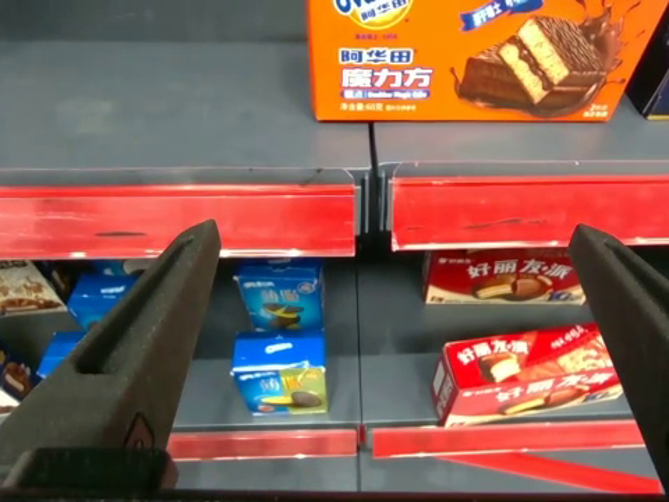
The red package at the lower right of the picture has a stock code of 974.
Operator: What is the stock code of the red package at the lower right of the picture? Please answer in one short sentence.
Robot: The stock code of the red package is 974.
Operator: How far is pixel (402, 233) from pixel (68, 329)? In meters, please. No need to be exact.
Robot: 0.57 m
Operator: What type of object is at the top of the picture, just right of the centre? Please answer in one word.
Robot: Box
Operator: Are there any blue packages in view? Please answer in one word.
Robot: Yes
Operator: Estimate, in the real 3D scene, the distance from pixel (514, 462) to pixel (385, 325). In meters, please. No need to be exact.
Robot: 0.25 m
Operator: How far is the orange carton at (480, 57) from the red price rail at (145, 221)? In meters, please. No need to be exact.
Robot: 0.20 m
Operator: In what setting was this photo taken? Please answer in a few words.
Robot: Shelves stocked with packaged snacks
